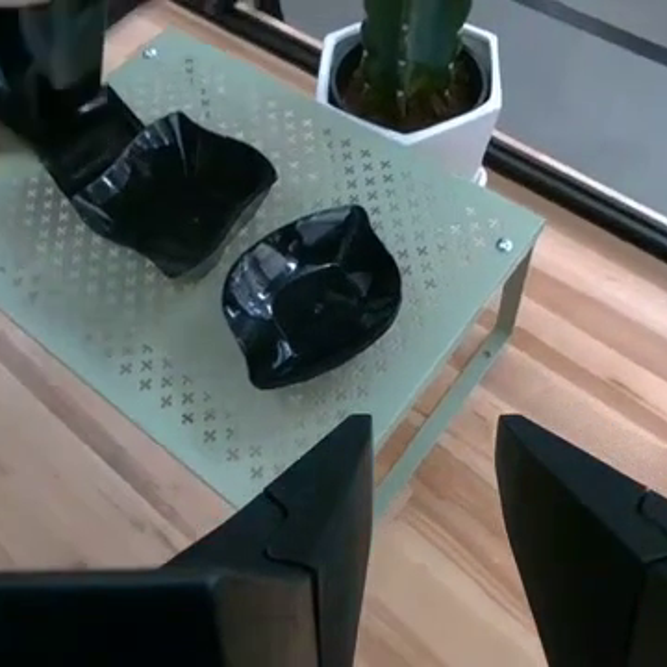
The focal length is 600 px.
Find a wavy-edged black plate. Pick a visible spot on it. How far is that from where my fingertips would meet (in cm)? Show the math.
Where the fingertips would meet: pixel (443, 435), depth: about 10.9 cm
Wavy-edged black plate: pixel (314, 280), depth: about 31.0 cm
Forward = object depth - fingertip depth = 31.0 - 10.9 = 20.1 cm
Right of the fingertips: about -4.7 cm
Down from the fingertips: about -4.5 cm
Straight-line distance = sqrt(forward^2 + right^2 + down^2) = sqrt(20.1^2 + (-4.7)^2 + (-4.5)^2) = 21.1 cm
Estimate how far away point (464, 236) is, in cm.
34.7
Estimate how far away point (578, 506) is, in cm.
7.0
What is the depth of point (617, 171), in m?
1.620
